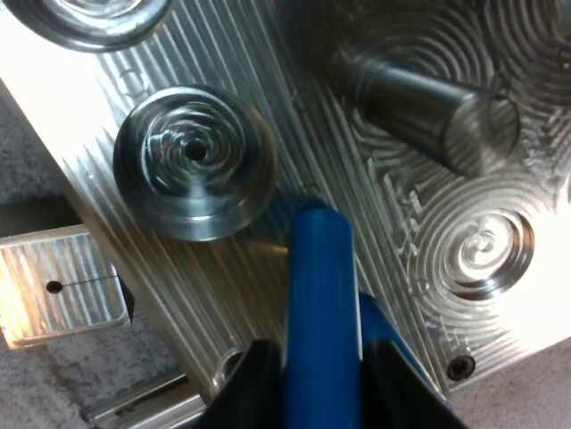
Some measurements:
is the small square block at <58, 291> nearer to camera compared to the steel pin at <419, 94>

No

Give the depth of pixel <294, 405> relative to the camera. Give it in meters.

Looks like 0.095m.

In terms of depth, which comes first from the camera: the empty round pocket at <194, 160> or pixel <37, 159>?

The empty round pocket at <194, 160> is the nearer one.

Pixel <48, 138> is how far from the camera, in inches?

5.1in.

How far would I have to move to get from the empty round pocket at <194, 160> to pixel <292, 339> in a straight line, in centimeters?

About 5.8cm.

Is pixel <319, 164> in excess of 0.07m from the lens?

Yes

